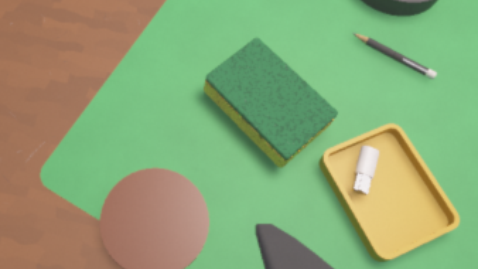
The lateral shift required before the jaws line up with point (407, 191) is 21.7 cm to the right.
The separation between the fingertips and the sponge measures 32.5 cm.
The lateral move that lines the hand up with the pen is 23.0 cm to the right.
